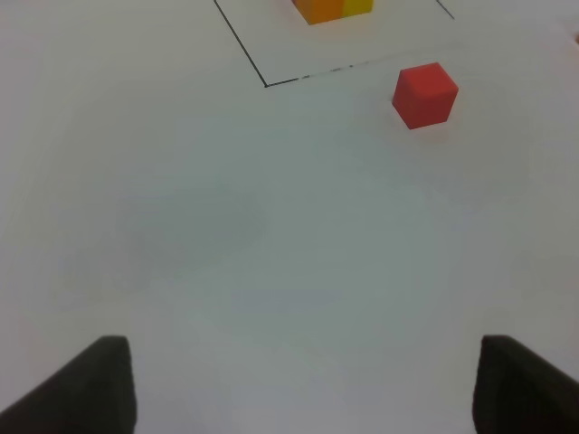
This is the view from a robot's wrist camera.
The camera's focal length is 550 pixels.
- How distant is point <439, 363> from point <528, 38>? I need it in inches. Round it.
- Around 16 inches
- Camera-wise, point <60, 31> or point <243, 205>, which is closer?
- Point <243, 205>
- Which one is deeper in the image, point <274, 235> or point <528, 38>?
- Point <528, 38>
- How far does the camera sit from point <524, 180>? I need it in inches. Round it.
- Around 19 inches
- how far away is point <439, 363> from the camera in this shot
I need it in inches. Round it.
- Around 15 inches
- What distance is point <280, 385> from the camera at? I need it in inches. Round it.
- Around 14 inches
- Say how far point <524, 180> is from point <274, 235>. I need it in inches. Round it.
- Around 9 inches
